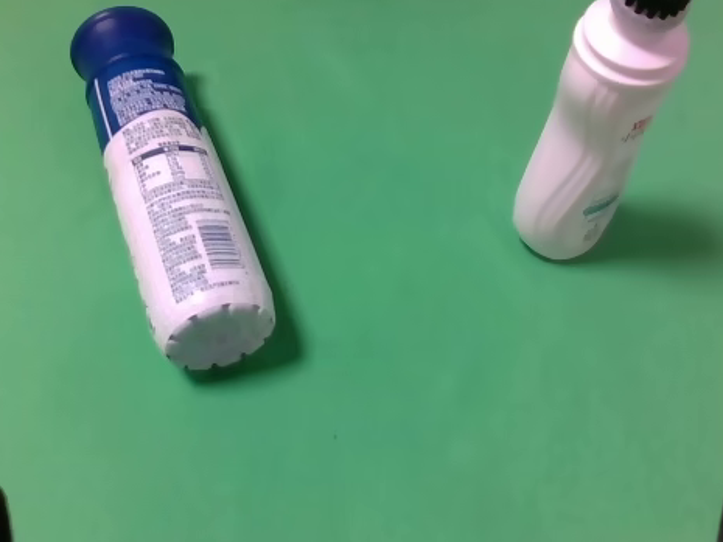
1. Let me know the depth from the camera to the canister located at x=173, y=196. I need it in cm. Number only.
37.4
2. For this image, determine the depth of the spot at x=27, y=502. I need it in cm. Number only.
35.6
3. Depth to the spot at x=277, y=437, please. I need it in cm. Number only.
37.7
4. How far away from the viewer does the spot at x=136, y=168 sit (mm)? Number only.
384
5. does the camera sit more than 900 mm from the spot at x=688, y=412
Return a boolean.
False
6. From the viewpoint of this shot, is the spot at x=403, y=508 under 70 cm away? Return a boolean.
True
